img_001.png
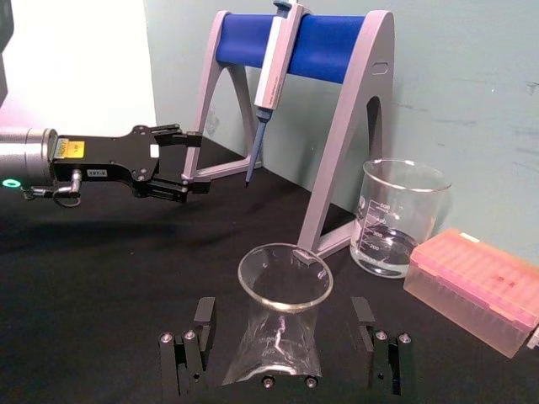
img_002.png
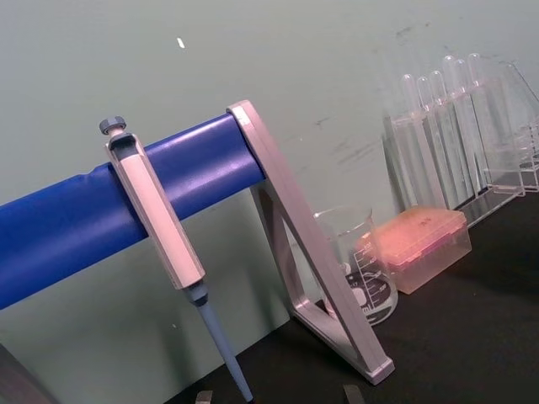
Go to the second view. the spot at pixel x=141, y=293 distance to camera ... 41.1 centimetres
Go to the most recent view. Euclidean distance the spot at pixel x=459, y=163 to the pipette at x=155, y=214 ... 49.8 centimetres
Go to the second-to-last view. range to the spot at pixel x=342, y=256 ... 42.1 centimetres
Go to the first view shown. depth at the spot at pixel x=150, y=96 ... 104.8 centimetres
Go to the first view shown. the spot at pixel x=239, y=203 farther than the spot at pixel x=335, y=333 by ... 21.8 centimetres
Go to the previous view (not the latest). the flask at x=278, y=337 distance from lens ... 15.7 centimetres
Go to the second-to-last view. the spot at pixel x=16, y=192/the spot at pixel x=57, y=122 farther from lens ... The spot at pixel x=57, y=122
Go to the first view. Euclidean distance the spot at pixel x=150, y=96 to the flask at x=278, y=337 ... 104.7 centimetres
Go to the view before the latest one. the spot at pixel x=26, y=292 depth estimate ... 33.3 centimetres
